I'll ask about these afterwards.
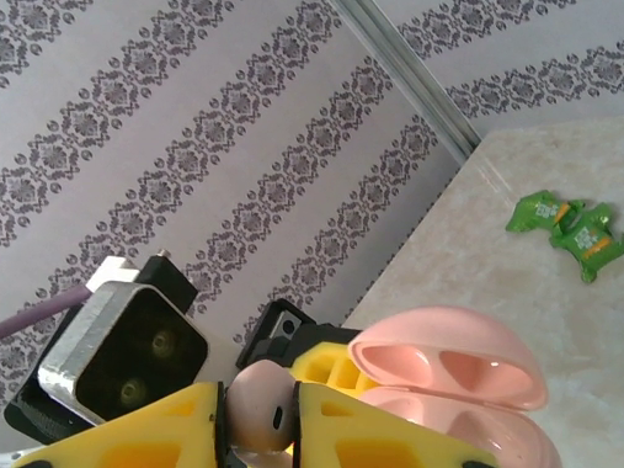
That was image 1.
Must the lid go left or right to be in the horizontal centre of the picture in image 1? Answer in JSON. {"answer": "left"}
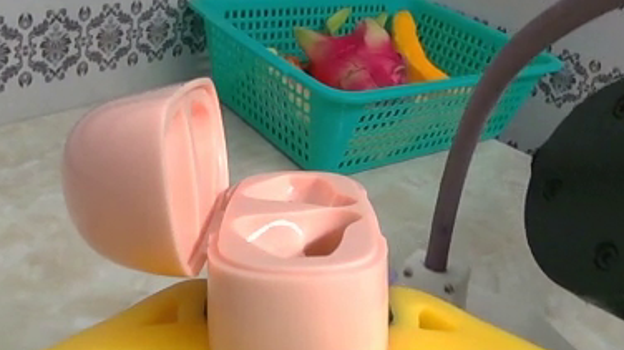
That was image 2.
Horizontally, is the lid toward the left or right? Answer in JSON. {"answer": "left"}
